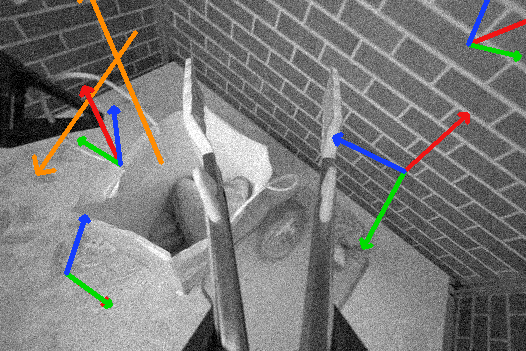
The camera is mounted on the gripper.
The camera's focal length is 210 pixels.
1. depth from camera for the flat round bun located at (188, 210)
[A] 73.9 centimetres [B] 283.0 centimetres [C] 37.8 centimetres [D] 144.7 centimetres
[C] 37.8 centimetres
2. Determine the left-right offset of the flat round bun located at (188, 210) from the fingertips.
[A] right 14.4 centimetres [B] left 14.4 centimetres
[B] left 14.4 centimetres
